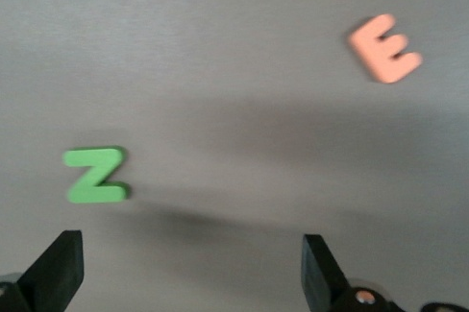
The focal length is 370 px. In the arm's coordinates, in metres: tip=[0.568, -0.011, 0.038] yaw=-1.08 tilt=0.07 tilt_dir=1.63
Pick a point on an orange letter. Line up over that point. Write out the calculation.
Orange letter: at (379, 51)
Spot straight below the gripper: (202, 218)
Error right in the picture ≈ 0.091 m
Error up in the picture ≈ 0.089 m
Picture right, in the arm's axes = (cos(yaw), sin(yaw)) = (cos(-1.08), sin(-1.08)) = (0.471, -0.882)
Picture up, in the arm's axes = (-sin(yaw), cos(yaw)) = (0.882, 0.471)
Move = error right * picture right + error up * picture up = 0.091 * (0.471, -0.882) + 0.089 * (0.882, 0.471) = (0.121, -0.038) m
Target = tip + move = (0.568, -0.011) + (0.121, -0.038) = (0.689, -0.049) m
Distance to move = sqrt(0.121^2 + (-0.038)^2) = 0.127 m
Lined up before the move (within 0.02 m)? 0.127 >= 0.02, so no
